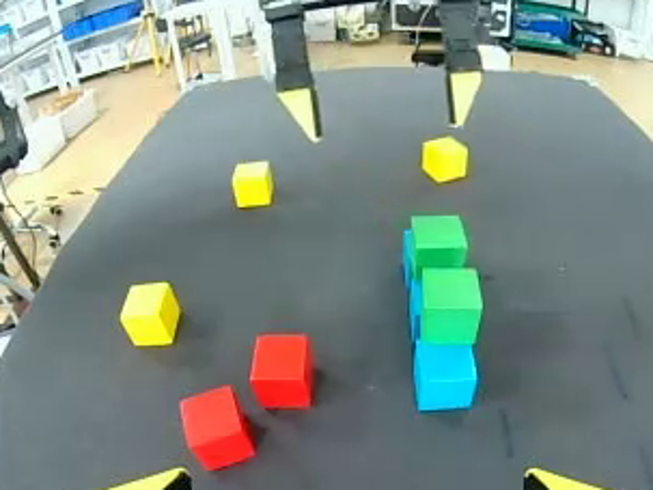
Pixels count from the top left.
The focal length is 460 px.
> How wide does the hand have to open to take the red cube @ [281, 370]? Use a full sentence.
The real width of the red cube @ [281, 370] is roughly 3.3 cm.
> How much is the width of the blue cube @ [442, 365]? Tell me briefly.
The blue cube @ [442, 365] is roughly 3.3 cm across.
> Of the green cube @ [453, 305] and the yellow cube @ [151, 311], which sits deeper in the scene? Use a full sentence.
Of the pair the green cube @ [453, 305] and the yellow cube @ [151, 311], the one farther out is the yellow cube.
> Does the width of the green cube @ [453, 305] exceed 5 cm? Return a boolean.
False
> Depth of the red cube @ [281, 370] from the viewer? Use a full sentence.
The camera sees the red cube @ [281, 370] at a depth of 24.0 cm.
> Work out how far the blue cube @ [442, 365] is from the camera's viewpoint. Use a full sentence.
The camera is separated from the blue cube @ [442, 365] by 23.8 cm.
